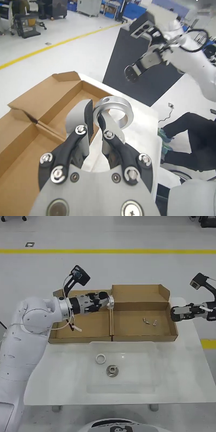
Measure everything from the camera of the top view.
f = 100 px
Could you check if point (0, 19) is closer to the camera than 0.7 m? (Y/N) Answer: N.
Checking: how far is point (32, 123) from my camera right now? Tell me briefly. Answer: 0.32 m from the camera.
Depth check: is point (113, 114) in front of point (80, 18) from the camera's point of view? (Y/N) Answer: Y.
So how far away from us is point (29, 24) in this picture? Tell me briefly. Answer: Roughly 1.98 m from the viewpoint.
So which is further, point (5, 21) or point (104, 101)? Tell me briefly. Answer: Point (5, 21).
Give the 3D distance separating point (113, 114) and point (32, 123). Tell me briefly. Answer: I'd say 0.38 m.
